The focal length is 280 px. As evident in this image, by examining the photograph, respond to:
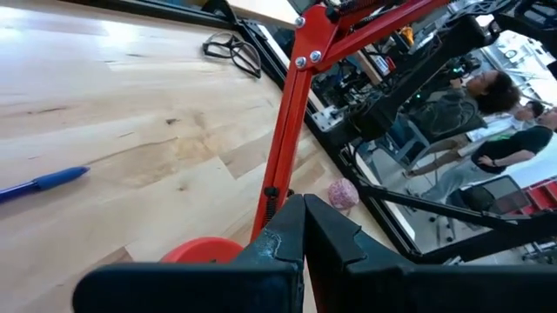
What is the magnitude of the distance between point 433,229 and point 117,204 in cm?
406.8

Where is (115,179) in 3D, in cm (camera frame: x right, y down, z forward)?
(-17.2, 2.1, 29.2)

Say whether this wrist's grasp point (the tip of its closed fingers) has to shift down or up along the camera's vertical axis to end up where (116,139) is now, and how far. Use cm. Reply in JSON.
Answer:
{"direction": "up", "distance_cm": 4.1}

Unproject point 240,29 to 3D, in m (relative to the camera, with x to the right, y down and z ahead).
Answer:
(-0.099, -0.324, 0.700)

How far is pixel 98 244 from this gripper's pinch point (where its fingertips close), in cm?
23.1

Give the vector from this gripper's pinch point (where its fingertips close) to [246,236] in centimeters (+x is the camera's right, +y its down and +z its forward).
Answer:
(-5.5, 8.5, 26.6)

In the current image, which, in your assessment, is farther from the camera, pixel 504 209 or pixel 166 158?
pixel 504 209

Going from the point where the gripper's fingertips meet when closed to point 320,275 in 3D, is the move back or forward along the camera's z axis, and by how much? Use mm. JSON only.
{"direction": "back", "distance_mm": 30}

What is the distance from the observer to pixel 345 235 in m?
0.070

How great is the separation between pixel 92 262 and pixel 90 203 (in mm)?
56

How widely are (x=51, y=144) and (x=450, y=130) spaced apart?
2.476 metres

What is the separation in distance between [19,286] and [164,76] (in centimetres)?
31.4

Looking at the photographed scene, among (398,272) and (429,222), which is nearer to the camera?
(398,272)

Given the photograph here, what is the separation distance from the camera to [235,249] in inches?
12.65

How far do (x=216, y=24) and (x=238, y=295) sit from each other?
2.279ft

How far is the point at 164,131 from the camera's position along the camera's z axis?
0.373 m

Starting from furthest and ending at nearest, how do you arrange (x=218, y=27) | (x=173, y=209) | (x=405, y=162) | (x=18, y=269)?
(x=405, y=162) > (x=218, y=27) > (x=173, y=209) > (x=18, y=269)

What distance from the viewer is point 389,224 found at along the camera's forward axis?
27.19 inches

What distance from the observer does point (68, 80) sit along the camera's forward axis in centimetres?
31.5

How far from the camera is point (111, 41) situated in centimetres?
39.2

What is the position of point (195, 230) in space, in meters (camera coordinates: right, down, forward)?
(-0.099, 0.084, 0.327)

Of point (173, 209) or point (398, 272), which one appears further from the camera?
point (173, 209)

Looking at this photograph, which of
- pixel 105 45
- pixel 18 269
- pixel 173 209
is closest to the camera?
pixel 18 269

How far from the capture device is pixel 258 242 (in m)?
0.067

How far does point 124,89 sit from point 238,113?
0.653 feet

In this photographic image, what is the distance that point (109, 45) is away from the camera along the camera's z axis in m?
0.385

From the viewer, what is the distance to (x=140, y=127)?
1.147 feet
